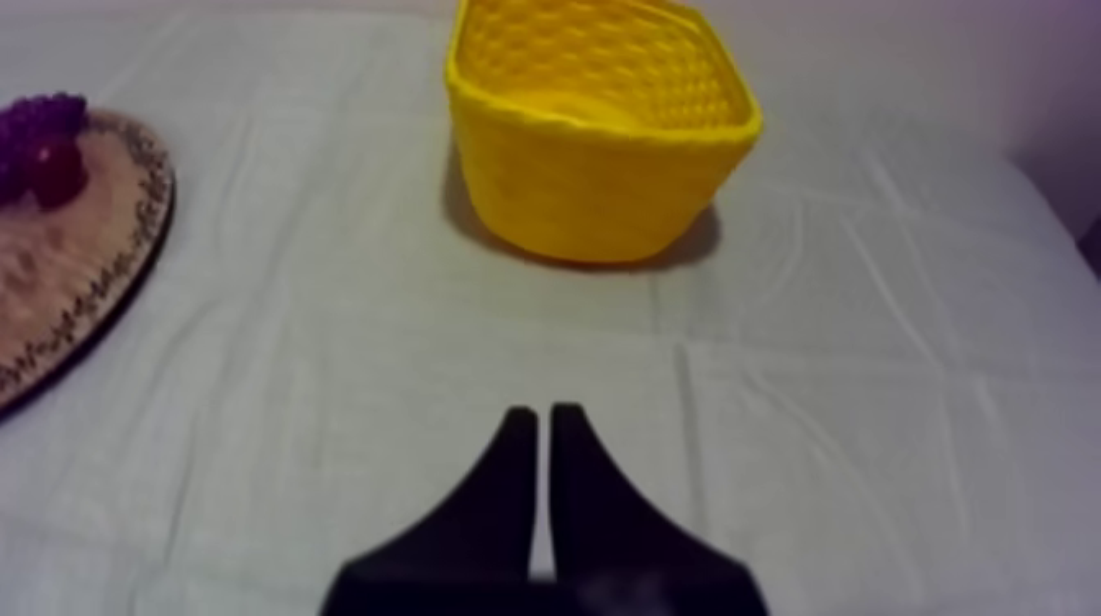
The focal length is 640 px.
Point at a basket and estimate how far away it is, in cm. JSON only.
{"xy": [639, 110], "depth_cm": 47.6}
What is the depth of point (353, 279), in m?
0.334
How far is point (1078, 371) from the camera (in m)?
0.415
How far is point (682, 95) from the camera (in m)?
0.437
